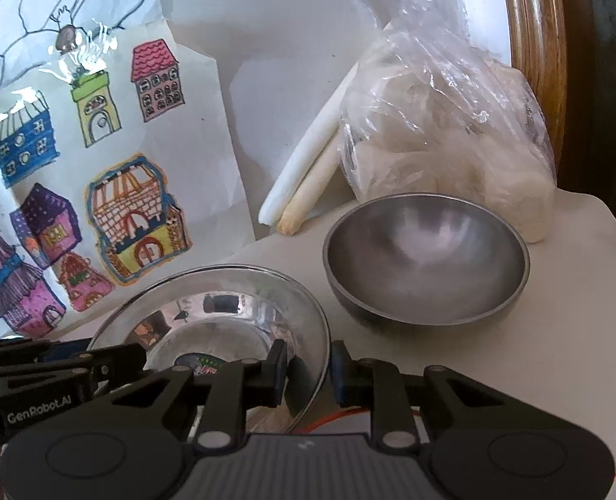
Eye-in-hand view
Seen from the camera, the table at (515, 380) lies at a depth of 14.5 cm.
The distance from the camera to the point at (565, 324) is 16.3 cm.
Measured from the camera, the farther of the grey bowl at (425, 266) and the point at (197, 222) is the point at (197, 222).
The camera sees the point at (250, 314) at a depth of 19.4 cm.
Of the point at (152, 303) and the point at (430, 184), the camera is closer to the point at (152, 303).
Relative to the camera, the point at (333, 245) sits at a depth of 19.9 cm.
The point at (421, 226) sits 21.5 cm from the camera.
